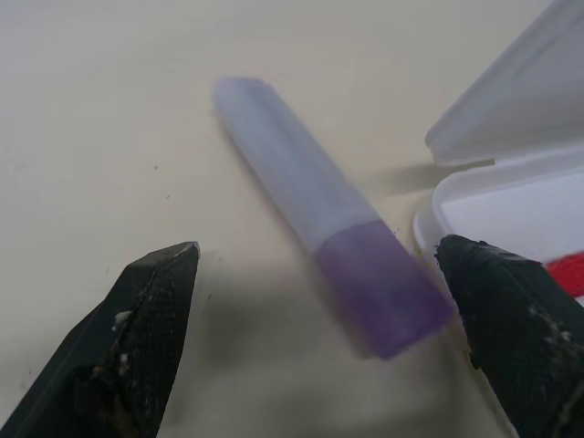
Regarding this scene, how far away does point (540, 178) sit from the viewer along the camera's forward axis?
0.477ft

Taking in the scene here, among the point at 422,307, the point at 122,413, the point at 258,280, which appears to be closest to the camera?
the point at 122,413

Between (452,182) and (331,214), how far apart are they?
5.4 cm

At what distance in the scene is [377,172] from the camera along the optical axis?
5.82 inches

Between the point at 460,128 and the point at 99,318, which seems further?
the point at 460,128

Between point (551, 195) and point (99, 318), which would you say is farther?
point (551, 195)

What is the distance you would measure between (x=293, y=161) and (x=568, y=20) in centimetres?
7.9

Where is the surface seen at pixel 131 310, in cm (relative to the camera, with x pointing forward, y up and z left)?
(6.5, -1.6, 2.9)

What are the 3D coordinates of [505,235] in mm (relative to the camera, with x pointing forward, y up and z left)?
(133, -6, -79)

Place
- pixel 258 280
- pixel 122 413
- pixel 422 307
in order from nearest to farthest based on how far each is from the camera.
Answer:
pixel 122 413
pixel 422 307
pixel 258 280

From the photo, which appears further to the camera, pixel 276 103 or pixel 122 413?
pixel 276 103

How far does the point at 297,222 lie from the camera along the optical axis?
0.387 feet

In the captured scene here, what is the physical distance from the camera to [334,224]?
4.31 inches

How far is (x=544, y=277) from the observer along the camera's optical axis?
0.228 ft

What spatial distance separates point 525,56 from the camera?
3.19 inches

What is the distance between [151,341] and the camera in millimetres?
70

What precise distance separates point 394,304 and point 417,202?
57 millimetres

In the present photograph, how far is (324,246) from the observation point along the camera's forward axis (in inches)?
4.27

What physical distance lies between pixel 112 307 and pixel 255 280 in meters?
0.059

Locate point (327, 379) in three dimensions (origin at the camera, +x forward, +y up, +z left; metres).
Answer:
(0.106, -0.046, -0.010)

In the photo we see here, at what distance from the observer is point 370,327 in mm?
99

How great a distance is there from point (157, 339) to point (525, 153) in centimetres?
13.6

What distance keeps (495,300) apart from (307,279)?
6.0 centimetres
